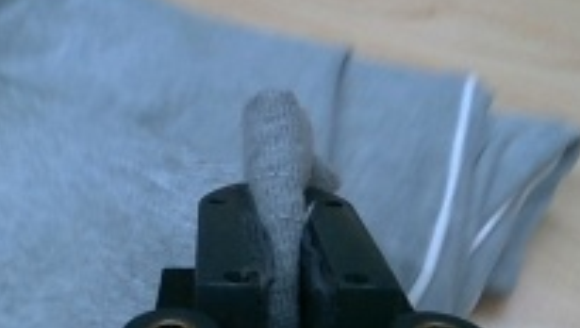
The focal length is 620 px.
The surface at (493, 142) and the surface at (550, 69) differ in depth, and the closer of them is the surface at (493, 142).
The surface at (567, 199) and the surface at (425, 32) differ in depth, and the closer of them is the surface at (567, 199).
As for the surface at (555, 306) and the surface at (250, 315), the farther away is the surface at (555, 306).
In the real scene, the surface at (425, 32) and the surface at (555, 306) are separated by 5.0 inches, point to point.
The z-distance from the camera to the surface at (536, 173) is 7.2 inches.
